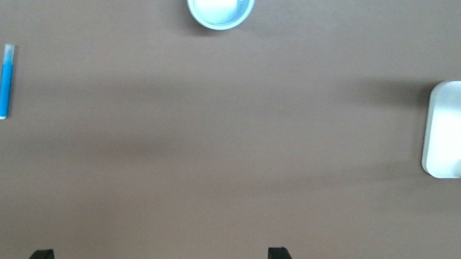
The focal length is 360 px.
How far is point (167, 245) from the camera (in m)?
0.692
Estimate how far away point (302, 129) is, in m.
0.625
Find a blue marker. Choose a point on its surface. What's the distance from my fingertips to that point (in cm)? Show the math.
Where the fingertips would meet: at (162, 254), depth ≈ 16.4 cm
Blue marker: at (8, 56), depth ≈ 60.7 cm
Ahead = object depth − fingertip depth = 60.7 − 16.4 = 44.3 cm
Right of the fingertips ≈ -28.9 cm
Down from the fingertips ≈ -17.4 cm
Straight-line distance = √(ahead² + right² + down²) = √(44.3² + (-28.9)² + (-17.4)²) = 55.7 cm
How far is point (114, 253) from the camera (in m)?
0.702
